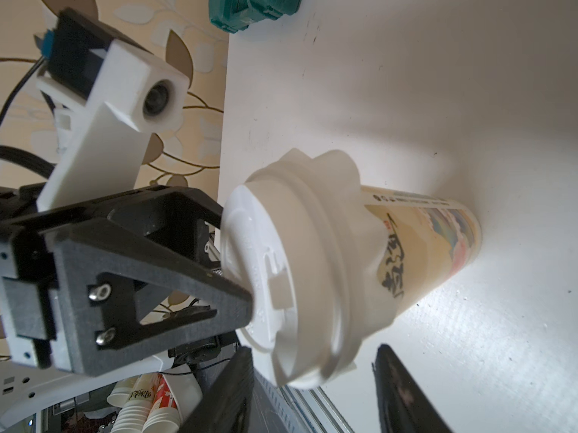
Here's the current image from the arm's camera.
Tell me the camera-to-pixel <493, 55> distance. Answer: ~17.5 centimeters.
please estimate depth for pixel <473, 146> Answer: ~18.8 centimeters.
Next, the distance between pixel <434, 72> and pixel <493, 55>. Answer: ~4.2 centimeters.
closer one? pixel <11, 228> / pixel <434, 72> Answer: Pixel <11, 228>.
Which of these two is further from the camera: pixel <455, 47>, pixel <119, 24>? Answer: Pixel <119, 24>.
